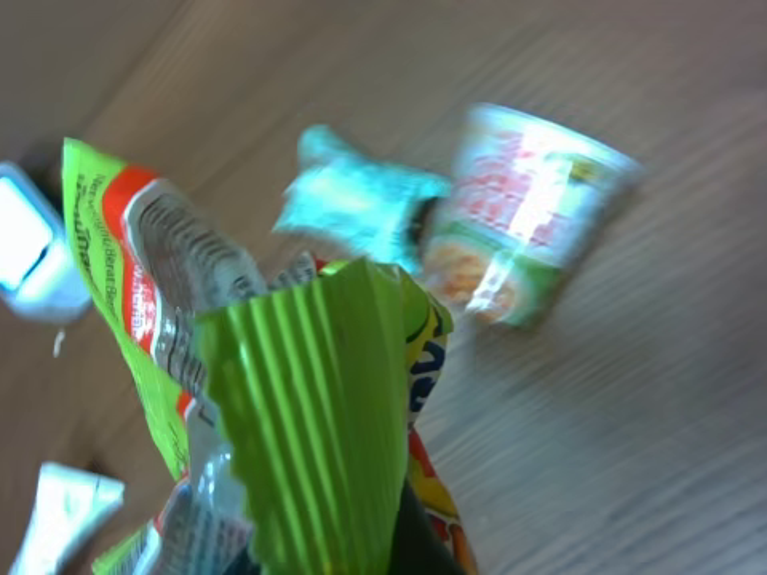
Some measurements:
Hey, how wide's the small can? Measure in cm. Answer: 8.0 centimeters
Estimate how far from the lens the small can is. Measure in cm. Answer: 26.8 centimeters
